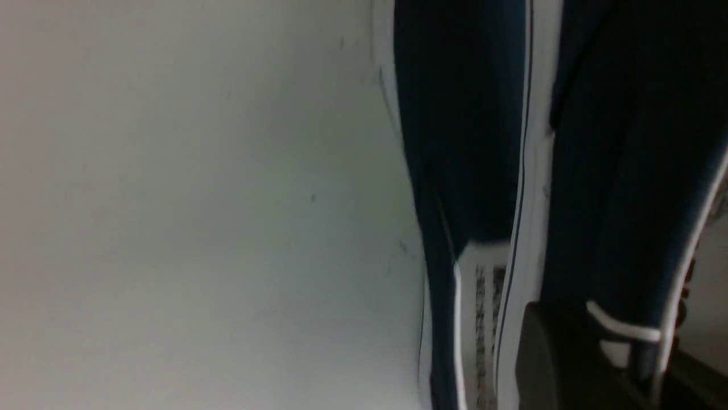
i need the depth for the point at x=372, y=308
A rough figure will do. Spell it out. twenty-seven centimetres
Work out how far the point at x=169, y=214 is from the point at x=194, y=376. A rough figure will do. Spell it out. eight centimetres
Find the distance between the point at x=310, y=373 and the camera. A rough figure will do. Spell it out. twenty-six centimetres
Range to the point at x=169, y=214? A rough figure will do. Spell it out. twenty-four centimetres
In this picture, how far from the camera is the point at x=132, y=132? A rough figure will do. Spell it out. twenty-four centimetres
